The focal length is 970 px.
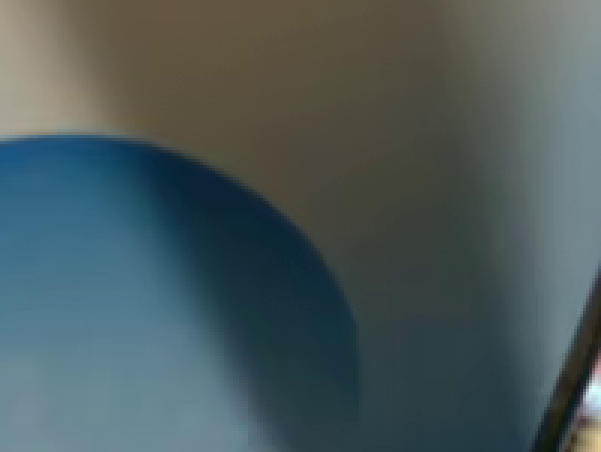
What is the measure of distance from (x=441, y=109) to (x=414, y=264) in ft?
0.036

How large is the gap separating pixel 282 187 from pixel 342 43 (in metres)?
0.010

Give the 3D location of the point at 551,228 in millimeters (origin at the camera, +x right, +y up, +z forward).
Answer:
(16, 0, 72)

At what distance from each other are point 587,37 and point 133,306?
1.36 inches

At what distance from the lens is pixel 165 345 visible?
0.072 metres

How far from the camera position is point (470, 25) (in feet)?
0.219

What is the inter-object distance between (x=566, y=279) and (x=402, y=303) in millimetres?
11

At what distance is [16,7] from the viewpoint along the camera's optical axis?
0.062 m

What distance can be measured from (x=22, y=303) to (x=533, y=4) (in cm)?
3.9

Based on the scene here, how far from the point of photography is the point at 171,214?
69mm

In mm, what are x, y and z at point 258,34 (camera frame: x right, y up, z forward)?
(-3, 12, 65)

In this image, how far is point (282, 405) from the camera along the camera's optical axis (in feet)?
0.245

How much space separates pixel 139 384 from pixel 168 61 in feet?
0.080

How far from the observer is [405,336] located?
74mm

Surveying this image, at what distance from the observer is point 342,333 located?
0.073 meters

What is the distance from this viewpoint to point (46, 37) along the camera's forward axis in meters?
0.063

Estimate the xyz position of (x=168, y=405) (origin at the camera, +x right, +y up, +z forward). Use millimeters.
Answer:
(-10, -14, 74)

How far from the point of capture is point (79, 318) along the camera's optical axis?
0.070 meters
